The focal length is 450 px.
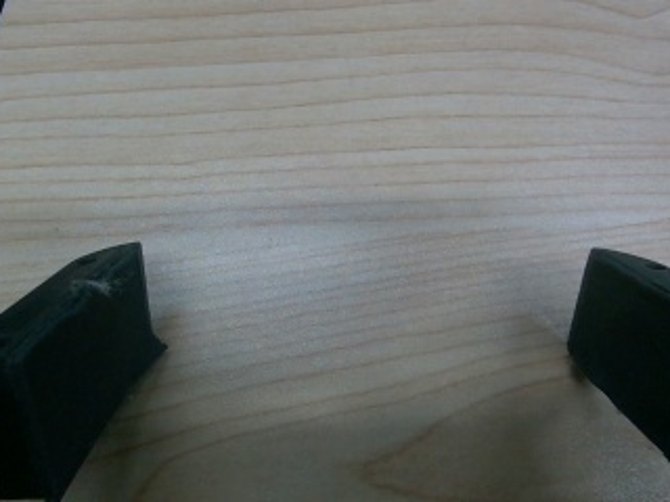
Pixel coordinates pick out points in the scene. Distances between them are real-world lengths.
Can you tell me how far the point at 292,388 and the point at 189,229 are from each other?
4.6 centimetres

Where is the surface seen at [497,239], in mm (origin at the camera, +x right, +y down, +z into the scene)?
(40, -3, 114)

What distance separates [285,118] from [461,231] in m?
0.057

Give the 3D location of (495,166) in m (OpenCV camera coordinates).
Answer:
(0.043, -0.023, 0.124)

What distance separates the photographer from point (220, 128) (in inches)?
4.88

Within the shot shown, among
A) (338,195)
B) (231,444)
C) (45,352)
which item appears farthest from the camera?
(338,195)

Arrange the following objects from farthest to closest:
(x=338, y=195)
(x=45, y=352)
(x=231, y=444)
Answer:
(x=338, y=195) → (x=231, y=444) → (x=45, y=352)

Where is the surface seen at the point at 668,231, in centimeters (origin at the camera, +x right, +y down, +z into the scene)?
(8.5, -0.5, 11.9)

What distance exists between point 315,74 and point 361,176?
0.126ft

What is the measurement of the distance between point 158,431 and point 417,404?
2.15 inches

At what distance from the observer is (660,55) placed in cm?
14.5

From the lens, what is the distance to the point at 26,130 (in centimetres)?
12.0

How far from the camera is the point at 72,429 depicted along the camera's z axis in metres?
0.064

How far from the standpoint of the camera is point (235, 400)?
0.312 ft

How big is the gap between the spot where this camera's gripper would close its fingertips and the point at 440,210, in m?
0.027

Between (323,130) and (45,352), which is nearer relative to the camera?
(45,352)

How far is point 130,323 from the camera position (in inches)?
3.08

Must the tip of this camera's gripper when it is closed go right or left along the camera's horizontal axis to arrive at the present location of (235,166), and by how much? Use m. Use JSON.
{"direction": "left", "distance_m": 0.032}

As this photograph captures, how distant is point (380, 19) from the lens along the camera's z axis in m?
0.145

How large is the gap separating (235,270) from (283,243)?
0.044 feet

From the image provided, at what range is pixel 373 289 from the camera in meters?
0.107

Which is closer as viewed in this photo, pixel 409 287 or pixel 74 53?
pixel 409 287

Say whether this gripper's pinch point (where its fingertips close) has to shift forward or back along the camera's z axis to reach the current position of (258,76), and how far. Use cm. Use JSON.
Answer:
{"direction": "forward", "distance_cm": 2.0}

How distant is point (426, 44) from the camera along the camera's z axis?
14.2 cm

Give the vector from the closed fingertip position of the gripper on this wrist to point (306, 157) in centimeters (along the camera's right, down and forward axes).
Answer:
(-1.4, -3.2, 0.9)

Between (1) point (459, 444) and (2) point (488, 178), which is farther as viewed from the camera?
(2) point (488, 178)

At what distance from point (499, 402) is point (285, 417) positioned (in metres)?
0.046
